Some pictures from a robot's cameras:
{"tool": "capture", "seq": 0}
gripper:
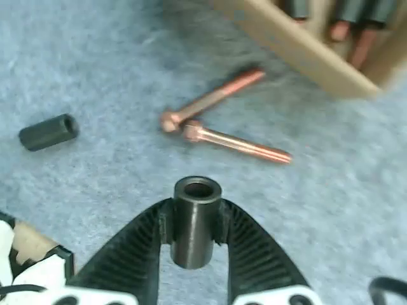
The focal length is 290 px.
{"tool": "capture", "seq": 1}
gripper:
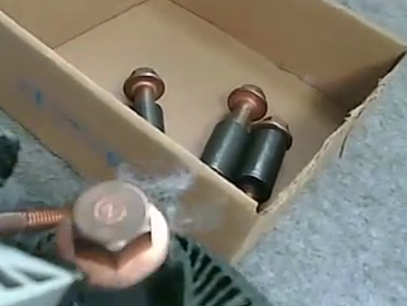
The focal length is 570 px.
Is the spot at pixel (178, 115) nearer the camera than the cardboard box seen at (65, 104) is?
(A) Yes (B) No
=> (B)
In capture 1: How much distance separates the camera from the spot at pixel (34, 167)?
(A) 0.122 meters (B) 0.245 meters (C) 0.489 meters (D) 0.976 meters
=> (B)
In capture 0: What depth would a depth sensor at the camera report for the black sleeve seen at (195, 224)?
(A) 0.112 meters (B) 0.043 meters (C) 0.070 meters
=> (A)
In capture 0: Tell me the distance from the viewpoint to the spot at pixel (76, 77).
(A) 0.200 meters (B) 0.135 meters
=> (A)
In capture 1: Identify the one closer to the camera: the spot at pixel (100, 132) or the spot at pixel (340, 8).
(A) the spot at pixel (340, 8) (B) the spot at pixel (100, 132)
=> (B)
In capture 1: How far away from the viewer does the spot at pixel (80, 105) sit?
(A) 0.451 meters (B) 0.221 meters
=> (B)
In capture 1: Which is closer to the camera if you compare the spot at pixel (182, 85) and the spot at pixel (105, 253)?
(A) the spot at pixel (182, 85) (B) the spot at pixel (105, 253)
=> (B)
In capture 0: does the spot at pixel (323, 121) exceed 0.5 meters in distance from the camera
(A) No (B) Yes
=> (A)
